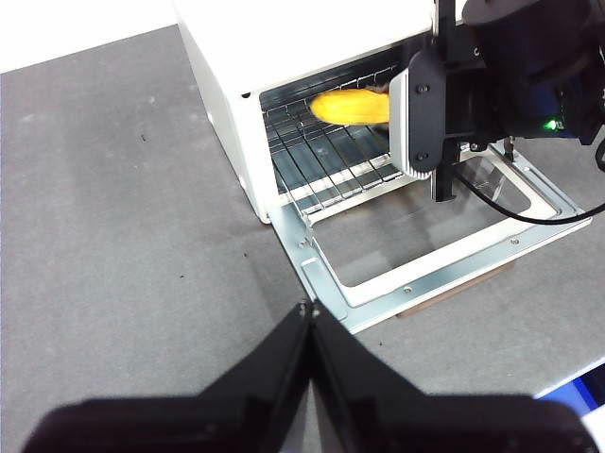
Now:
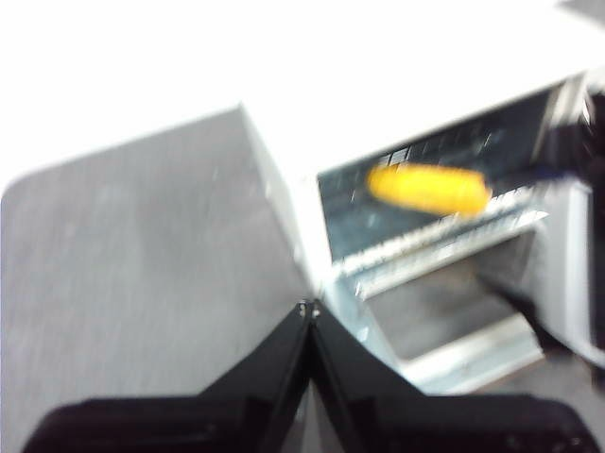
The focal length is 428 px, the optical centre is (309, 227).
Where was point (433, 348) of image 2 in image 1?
[377, 274]
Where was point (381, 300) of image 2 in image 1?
[328, 230]
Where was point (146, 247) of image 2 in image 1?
[78, 176]
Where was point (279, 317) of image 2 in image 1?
[225, 248]
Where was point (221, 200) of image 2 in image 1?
[160, 127]
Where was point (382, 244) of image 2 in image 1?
[329, 177]
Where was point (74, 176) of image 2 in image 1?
out of view
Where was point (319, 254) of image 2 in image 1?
[266, 182]
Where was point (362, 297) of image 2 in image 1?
[310, 228]
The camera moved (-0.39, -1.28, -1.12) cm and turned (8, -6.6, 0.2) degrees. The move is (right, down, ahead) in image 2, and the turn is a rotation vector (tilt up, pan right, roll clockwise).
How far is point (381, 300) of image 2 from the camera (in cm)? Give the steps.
Same point in image 1: (328, 230)
Lens distortion: small
Without the rotation = (328, 230) rotated by (-8, 6.6, -0.2) degrees = (379, 291)
Parallax in y = 291 - 300 = -9 px, too small to triangulate
Depth ≈ 50.3 cm
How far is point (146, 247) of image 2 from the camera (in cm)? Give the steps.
Same point in image 1: (78, 176)
Lens distortion: small
Without the rotation = (78, 176) rotated by (-8, 6.6, -0.2) degrees = (139, 238)
Parallax in y = 238 - 247 = -9 px, too small to triangulate
Depth ≈ 62.8 cm
